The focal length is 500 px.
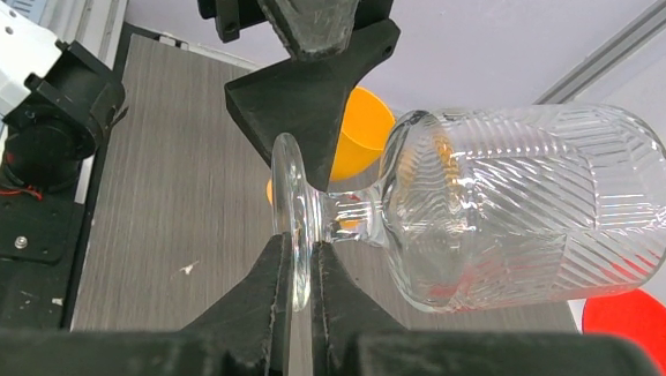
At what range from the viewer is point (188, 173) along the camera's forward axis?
0.57 metres

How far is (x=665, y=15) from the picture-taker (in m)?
0.77

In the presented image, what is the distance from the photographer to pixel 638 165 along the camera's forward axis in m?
0.15

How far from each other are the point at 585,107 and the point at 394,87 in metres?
0.73

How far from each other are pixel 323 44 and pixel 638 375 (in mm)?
114

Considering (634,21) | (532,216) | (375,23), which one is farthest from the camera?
(634,21)

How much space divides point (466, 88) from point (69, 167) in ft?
2.21

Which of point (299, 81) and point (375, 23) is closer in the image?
point (299, 81)

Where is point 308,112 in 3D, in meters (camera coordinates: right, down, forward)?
(-0.012, -0.036, 0.238)

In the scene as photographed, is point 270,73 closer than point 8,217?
Yes

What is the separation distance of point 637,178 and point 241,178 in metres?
0.51

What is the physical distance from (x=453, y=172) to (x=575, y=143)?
0.04m

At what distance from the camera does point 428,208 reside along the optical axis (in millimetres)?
143

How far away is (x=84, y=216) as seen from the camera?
0.49m

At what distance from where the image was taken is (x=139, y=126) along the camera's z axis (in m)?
0.57

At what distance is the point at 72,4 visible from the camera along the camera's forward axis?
615 mm

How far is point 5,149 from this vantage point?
454mm

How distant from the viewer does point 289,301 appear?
97 mm

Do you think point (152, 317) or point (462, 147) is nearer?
point (462, 147)

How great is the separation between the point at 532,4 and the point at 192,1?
0.50 m

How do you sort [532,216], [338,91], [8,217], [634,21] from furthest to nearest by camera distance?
[634,21] → [8,217] → [338,91] → [532,216]

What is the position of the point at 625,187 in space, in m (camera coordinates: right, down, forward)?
(0.083, 0.000, 0.144)

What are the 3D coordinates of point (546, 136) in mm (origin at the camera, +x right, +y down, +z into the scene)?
(63, -15, 151)
